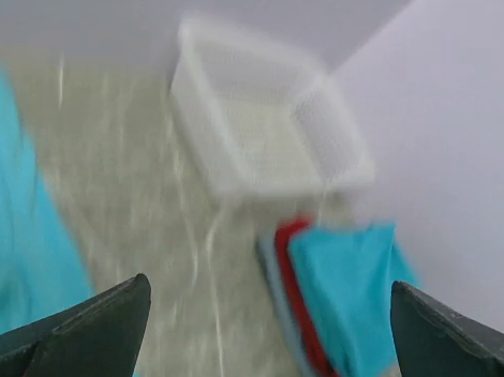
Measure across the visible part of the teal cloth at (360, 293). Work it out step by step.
True size ≈ 21.2 cm
Edges: (335, 229), (389, 366)
Size in pixels = √((389 − 335)² + (366 − 229)²) = 147 px
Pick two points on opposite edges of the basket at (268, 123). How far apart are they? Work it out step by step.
True size ≈ 26.7 cm
Edges: (228, 27), (298, 196)
Size in pixels = √((298 − 228)² + (196 − 27)²) = 183 px
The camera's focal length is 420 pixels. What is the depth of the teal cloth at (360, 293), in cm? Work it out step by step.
Depth = focal length × true size / size in pixels = 420 × 21.2 / 147 = 60.6 cm
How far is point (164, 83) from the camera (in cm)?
63.4
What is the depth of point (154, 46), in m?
0.554
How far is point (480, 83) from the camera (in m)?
0.689
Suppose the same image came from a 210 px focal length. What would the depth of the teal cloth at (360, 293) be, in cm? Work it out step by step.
Depth = focal length × true size / size in pixels = 210 × 21.2 / 147 = 30.3 cm
